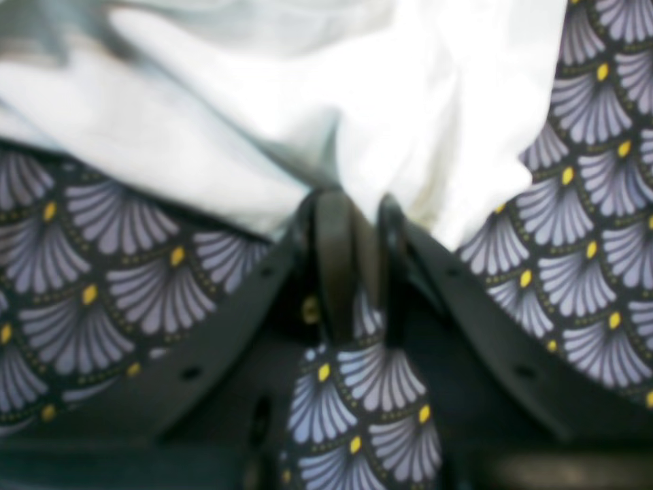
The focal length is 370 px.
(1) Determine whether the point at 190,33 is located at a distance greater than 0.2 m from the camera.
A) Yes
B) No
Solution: B) No
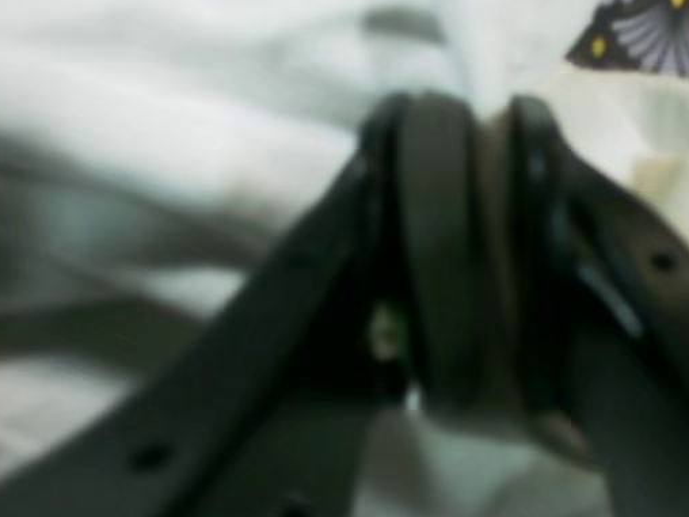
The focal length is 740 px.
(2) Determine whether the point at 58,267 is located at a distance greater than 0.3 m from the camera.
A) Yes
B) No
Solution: B) No
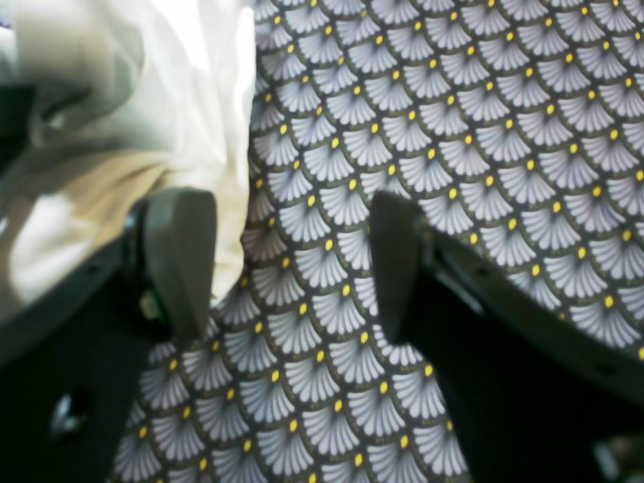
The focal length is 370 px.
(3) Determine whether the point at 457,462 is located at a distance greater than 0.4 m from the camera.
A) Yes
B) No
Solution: B) No
